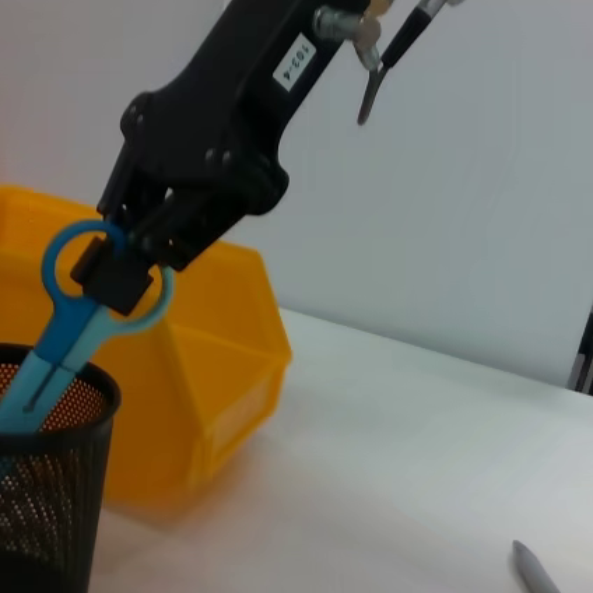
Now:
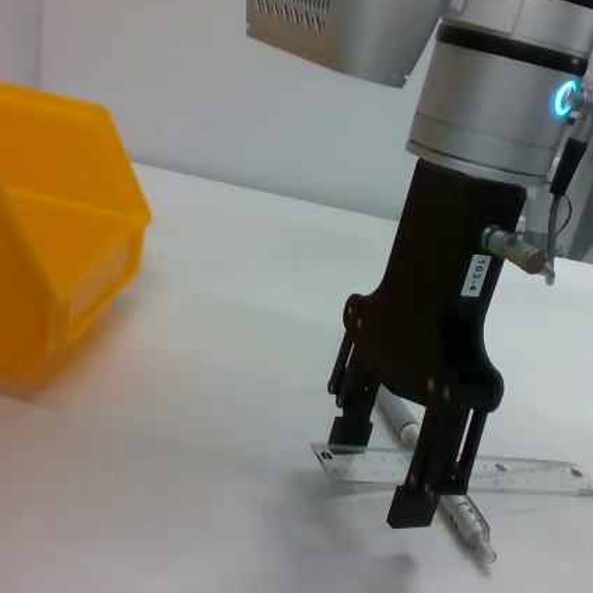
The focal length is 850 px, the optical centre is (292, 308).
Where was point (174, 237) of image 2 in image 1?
[307, 378]
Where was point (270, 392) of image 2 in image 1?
[403, 545]
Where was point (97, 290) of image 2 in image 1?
[238, 425]
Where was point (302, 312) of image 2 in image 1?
[435, 464]
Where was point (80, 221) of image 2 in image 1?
[225, 357]
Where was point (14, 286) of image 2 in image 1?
[166, 415]
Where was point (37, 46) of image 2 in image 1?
hidden
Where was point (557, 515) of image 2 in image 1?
out of view
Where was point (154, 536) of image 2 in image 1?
out of view
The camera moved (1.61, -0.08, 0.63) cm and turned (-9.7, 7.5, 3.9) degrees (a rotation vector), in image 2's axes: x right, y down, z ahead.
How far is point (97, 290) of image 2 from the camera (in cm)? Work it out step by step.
Match in image 1: (238, 425)
Lens distortion: small
Without the rotation = (238, 425) rotated by (9.7, -7.5, -3.9) degrees = (129, 288)
Disparity in x = 129 − 97 = 32 px
Pixels from centre = 129 − 292 = -163 px
Depth = (focal length × move right − pixels from centre × move ahead) ÷ disparity = (850 × 1.61 − (-163) × 0.63) ÷ 32 = (1368.5 − (-102.69)) ÷ 32 = 1471.19 ÷ 32 = 46.0 cm
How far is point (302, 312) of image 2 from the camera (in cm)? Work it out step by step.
Match in image 1: (435, 464)
Lens distortion: small
Without the rotation = (435, 464) rotated by (9.7, -7.5, -3.9) degrees = (326, 311)
Disparity in x = 326 − 302 = 24 px
Pixels from centre = 326 − 292 = 34 px
Depth = (focal length × move right − pixels from centre × move ahead) ÷ disparity = (850 × 1.61 − 34 × 0.63) ÷ 24 = (1368.5 − 21.42) ÷ 24 = 1347.08 ÷ 24 = 56.1 cm
